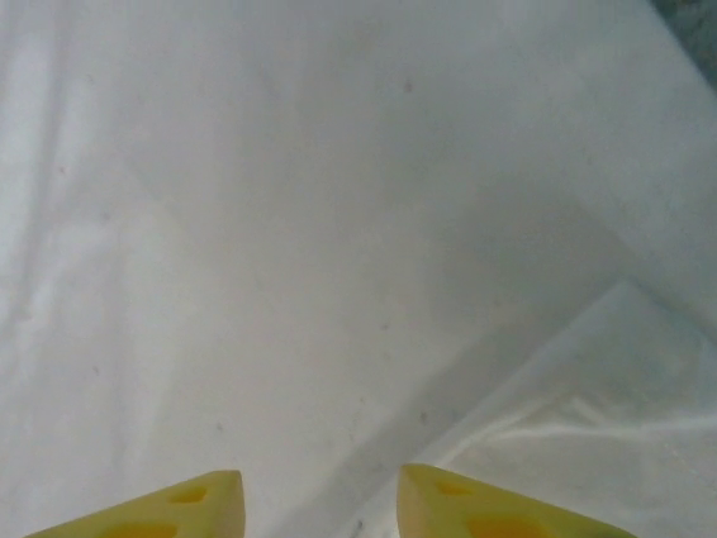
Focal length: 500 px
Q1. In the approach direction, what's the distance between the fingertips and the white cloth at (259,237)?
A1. About 0.073 m along the axis.

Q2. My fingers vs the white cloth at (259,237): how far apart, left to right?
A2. I'd say 0.018 m to the left.

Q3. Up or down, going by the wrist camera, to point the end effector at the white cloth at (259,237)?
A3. That's a move up.

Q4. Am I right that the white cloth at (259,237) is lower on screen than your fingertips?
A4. No.

